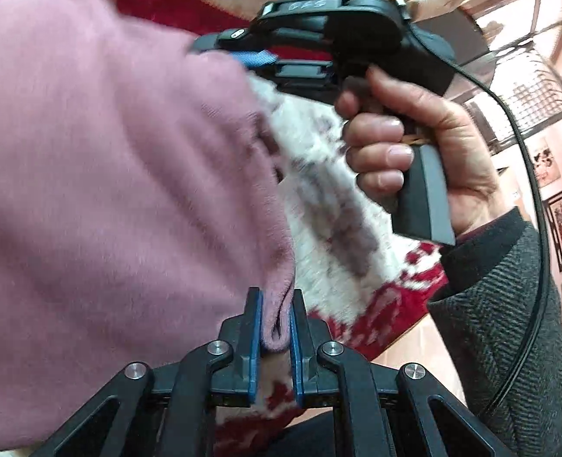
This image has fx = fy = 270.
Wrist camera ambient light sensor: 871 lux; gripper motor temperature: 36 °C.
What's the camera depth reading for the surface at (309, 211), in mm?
259 mm

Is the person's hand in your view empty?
No, it's holding a black handle

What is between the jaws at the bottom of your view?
The edge of the pink cloth

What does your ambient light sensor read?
My ambient light sensor reads 871 lux.

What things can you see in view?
Pink cloth, red and white patterned fabric, black grippers, a person's hand and sleeve, a cable

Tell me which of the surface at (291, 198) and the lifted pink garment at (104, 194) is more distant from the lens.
the surface at (291, 198)

